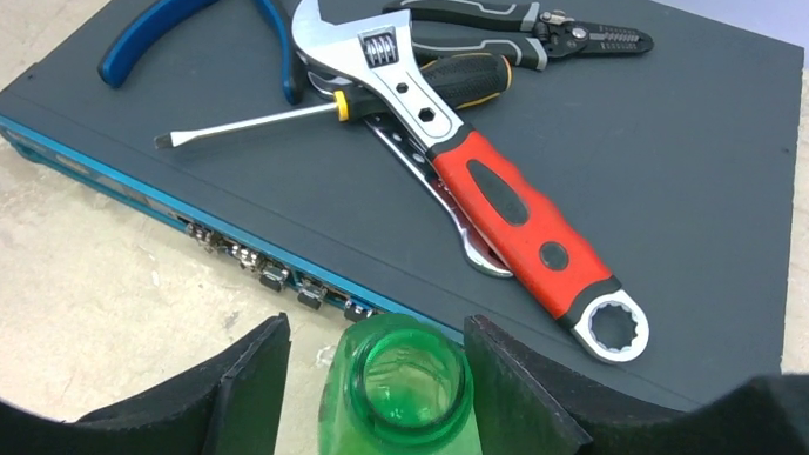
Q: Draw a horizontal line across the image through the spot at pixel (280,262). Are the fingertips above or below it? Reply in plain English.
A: The fingertips appear below the spot at pixel (280,262) in the image.
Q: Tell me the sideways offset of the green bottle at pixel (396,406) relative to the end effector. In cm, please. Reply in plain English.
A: Approximately 0.5cm to the right.
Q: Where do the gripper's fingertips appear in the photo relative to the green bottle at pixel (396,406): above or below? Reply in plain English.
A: In the photo, the gripper's fingertips are above the green bottle at pixel (396,406).
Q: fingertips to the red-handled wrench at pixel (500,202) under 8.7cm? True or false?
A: False.
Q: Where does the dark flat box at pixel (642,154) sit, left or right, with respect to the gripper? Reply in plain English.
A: The dark flat box at pixel (642,154)? right.
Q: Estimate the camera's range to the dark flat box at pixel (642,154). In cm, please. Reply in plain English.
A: The depth is 29.1cm.
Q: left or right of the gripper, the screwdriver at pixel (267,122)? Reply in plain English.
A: Pretty sure it's left.
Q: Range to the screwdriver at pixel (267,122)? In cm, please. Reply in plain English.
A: The depth is 27.9cm.
